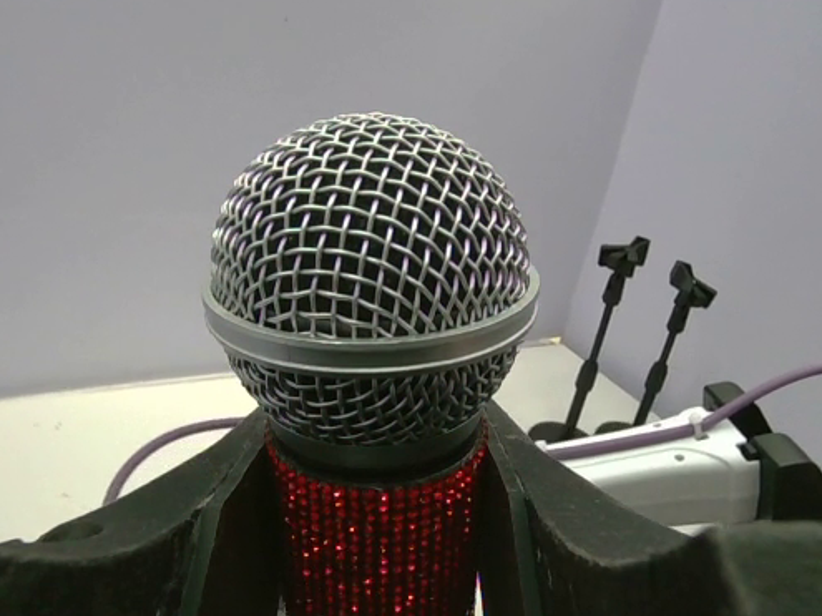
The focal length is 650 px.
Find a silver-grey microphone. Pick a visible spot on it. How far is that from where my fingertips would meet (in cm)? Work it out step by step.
Where the fingertips would meet: at (385, 410), depth ≈ 14.9 cm
Silver-grey microphone: at (372, 288), depth ≈ 8.3 cm
Ahead = object depth − fingertip depth = 8.3 − 14.9 = -6.6 cm
Right of the fingertips ≈ 0.1 cm
Down from the fingertips ≈ -2.4 cm
Straight-line distance = √(ahead² + right² + down²) = √((-6.6)² + 0.1² + (-2.4)²) = 7.0 cm
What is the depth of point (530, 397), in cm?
107.4
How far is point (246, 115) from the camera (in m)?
0.825
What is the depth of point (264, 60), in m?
0.804
